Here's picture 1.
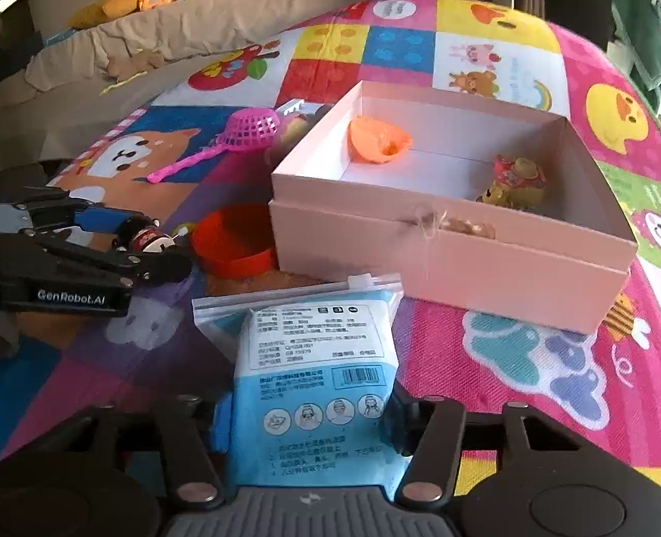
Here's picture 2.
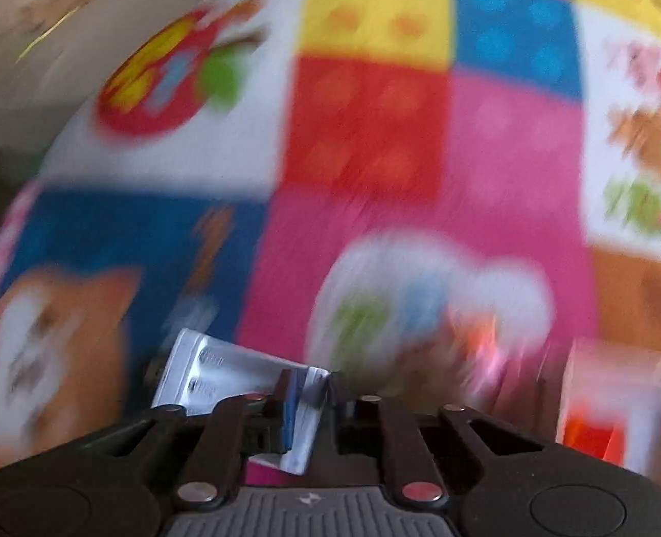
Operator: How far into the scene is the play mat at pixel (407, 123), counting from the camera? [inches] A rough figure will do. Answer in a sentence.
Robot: That's 9 inches.
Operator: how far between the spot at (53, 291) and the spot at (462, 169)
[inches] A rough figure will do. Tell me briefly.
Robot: About 11 inches apart.
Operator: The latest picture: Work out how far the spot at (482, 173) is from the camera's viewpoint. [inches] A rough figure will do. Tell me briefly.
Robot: Close to 9 inches.
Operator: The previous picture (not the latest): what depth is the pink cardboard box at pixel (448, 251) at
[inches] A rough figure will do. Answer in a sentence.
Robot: The depth is 7 inches.
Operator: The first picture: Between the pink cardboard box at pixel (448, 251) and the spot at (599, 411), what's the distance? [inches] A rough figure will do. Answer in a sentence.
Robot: I'd say 5 inches.
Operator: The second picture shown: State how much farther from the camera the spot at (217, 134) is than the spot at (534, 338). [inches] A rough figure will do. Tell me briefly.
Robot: 2 inches farther.
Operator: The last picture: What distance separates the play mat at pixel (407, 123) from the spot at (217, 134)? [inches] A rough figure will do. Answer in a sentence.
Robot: I'd say 5 inches.
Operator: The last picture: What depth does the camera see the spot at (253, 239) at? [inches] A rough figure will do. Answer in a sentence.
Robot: The spot at (253, 239) sits about 8 inches away.
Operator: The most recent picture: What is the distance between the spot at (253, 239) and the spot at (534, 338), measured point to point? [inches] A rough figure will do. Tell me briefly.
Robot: Around 6 inches, point to point.
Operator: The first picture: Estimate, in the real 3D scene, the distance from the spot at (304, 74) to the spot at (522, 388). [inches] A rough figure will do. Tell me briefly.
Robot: Roughly 18 inches.
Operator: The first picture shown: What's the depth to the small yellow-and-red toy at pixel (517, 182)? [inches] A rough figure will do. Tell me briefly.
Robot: 11 inches.
